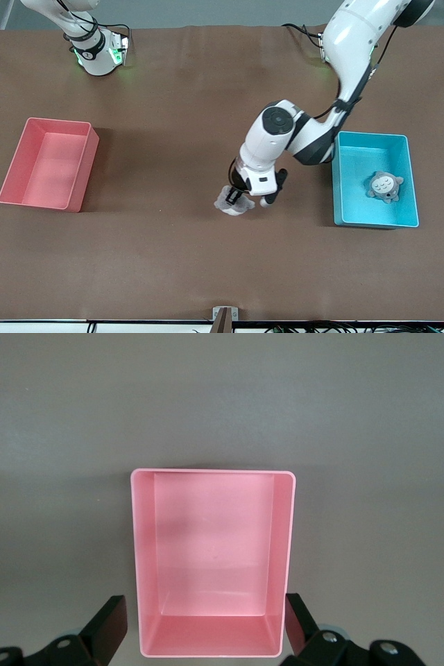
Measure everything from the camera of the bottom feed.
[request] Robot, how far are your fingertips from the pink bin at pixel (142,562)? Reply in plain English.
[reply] Measured from the fingertips, the pink bin at pixel (142,562) is 12.2 inches away.
